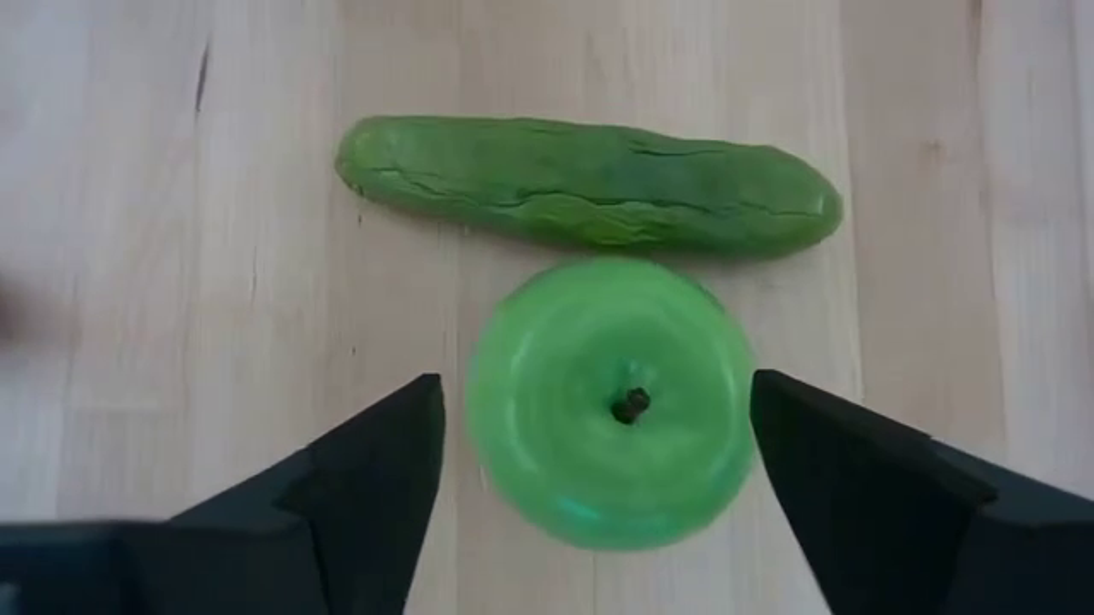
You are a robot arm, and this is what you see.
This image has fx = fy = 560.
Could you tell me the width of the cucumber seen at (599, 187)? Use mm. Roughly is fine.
35 mm
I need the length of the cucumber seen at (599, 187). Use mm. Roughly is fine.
162 mm
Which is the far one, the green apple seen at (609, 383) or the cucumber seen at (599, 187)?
the cucumber
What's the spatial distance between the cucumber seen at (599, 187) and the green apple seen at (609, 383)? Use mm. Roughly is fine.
63 mm
